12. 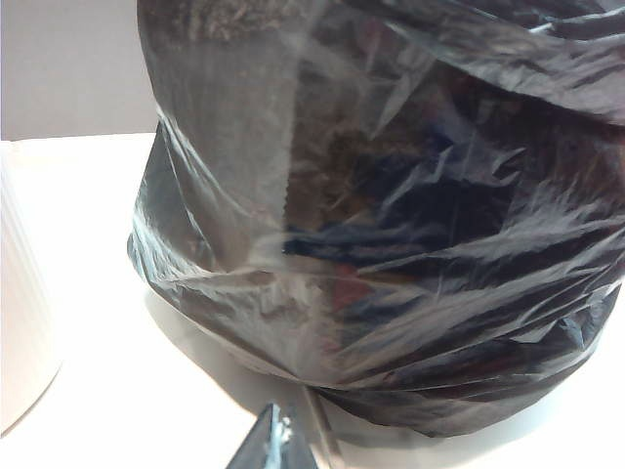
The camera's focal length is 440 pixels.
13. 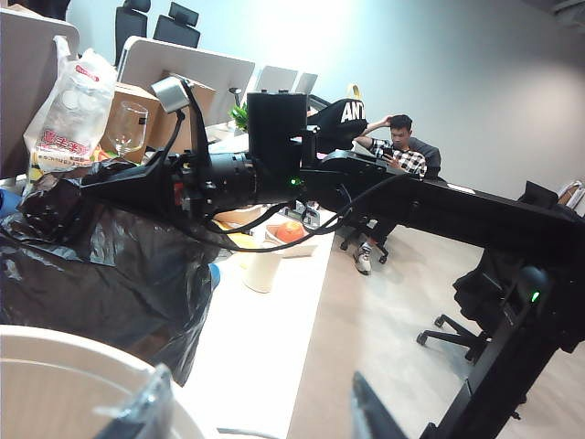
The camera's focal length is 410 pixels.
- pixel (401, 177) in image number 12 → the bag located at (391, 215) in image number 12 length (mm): 15
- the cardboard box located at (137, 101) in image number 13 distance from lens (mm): 1001
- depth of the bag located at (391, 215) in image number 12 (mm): 162
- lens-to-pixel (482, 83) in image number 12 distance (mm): 136
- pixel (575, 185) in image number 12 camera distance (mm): 159
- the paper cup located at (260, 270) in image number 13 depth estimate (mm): 895
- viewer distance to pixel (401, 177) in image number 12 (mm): 155
